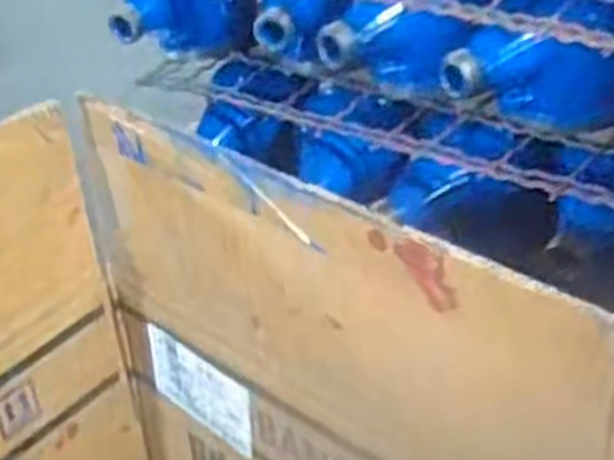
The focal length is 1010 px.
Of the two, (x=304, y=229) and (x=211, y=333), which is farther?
(x=211, y=333)

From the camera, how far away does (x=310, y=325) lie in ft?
1.857

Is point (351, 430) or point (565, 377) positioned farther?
point (351, 430)

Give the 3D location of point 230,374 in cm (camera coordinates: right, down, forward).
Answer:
(-5.0, 9.5, 66.0)

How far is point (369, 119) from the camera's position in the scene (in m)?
0.652

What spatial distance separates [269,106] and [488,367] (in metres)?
0.246

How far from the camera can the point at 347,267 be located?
1.717 ft

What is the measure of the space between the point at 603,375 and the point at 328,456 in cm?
23.3

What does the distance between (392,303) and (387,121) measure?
0.573ft

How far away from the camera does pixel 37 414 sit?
693mm

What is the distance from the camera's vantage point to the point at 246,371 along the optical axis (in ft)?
2.102

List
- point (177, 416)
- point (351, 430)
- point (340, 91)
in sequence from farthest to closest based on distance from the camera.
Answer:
1. point (177, 416)
2. point (340, 91)
3. point (351, 430)

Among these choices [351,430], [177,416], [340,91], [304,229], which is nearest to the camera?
[304,229]

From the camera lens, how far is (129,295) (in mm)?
695

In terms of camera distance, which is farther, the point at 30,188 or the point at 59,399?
the point at 59,399

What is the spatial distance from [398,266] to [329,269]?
0.052 meters

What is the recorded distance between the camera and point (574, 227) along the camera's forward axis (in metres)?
0.560

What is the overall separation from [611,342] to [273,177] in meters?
0.196

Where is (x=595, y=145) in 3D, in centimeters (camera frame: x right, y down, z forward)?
(16.3, -4.8, 57.6)

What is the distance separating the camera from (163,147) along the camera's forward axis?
0.584 meters

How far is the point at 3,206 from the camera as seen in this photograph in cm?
60.4

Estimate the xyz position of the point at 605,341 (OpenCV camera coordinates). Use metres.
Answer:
(0.125, 0.047, 0.429)

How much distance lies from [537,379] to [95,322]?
1.153 feet
